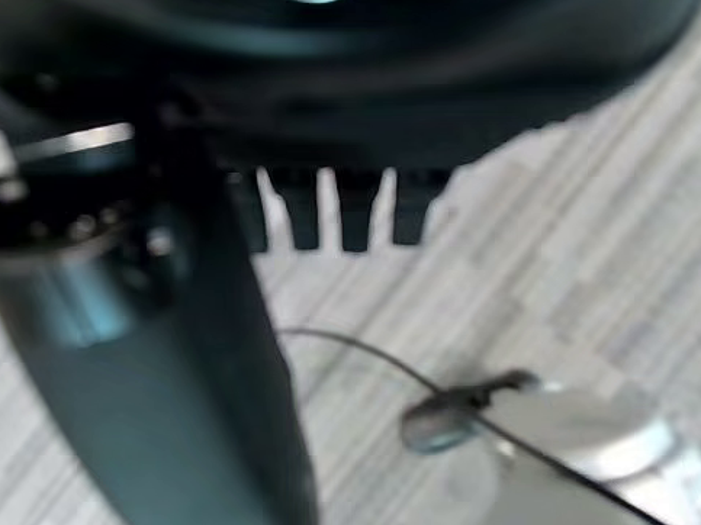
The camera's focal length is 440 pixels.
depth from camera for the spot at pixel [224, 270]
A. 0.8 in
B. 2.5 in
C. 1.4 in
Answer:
B.
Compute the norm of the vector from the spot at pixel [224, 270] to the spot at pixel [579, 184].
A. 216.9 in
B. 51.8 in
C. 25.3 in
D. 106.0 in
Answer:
C.
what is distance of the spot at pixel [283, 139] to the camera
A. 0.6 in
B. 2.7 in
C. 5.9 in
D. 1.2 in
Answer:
B.
